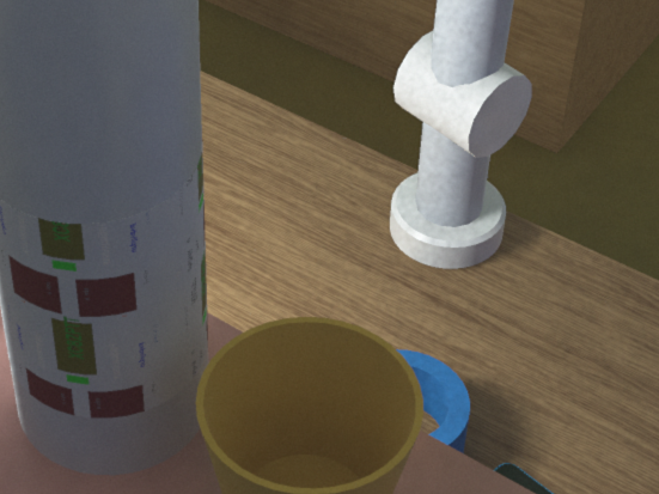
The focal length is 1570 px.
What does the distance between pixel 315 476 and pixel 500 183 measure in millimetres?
1980

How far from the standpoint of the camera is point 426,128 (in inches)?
53.11

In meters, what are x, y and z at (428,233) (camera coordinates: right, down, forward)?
(0.089, -0.012, 1.398)

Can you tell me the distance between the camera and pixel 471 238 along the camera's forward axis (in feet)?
4.580

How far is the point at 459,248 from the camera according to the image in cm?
139.4

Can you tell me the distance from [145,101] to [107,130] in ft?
0.056

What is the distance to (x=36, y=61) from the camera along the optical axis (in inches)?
20.76

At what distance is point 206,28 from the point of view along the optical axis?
9.553 ft

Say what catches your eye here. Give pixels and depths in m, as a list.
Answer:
- cup (307, 435): 0.691 m

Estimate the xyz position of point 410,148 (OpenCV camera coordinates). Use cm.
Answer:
(14.0, -16.9, 269.1)

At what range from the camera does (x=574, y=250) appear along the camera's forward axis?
4.723 feet

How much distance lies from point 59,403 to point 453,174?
746 mm

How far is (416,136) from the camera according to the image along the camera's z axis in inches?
106.84

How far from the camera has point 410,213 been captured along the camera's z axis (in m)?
1.416
